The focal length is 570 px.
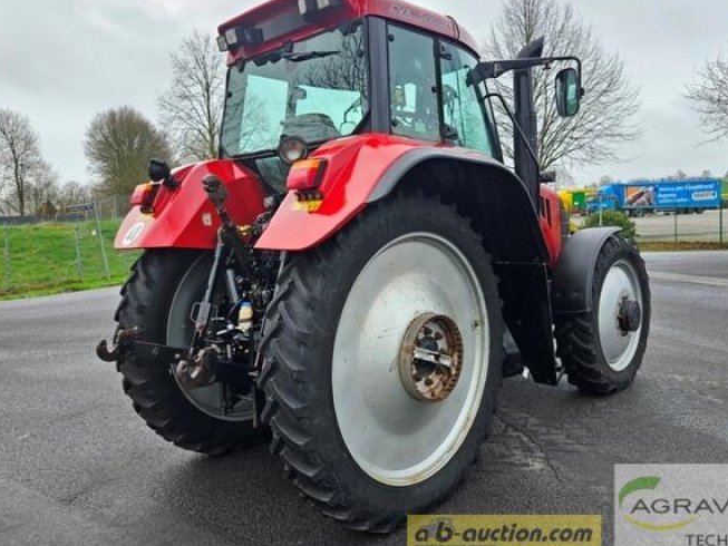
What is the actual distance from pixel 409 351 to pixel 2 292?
16741 millimetres

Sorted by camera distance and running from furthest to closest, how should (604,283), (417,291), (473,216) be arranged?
(604,283) → (473,216) → (417,291)

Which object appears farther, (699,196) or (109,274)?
(699,196)

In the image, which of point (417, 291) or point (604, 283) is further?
point (604, 283)

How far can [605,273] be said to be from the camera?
163 inches

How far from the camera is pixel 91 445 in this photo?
3709mm

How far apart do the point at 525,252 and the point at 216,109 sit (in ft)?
85.5

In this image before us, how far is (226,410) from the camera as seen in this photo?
125 inches

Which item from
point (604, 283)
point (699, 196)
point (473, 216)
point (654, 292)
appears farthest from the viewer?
point (699, 196)

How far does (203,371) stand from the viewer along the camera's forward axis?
2.50 meters

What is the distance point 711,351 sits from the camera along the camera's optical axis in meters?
5.73

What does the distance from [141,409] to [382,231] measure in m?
1.73

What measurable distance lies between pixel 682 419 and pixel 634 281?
3.98 feet

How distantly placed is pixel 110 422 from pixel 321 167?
2889mm

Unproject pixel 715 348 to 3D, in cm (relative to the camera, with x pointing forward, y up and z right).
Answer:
(587, -76, 355)

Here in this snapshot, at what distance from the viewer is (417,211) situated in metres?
2.58

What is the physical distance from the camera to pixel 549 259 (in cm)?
368

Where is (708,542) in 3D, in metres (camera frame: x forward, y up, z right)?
(2.42, -1.11, 1.42)

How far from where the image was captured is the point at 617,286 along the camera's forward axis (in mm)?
4384

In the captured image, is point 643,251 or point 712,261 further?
point 643,251

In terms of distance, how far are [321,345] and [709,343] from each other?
542cm

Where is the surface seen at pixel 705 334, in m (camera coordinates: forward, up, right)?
(6.49, -0.69, 3.82)

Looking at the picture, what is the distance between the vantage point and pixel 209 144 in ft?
89.1
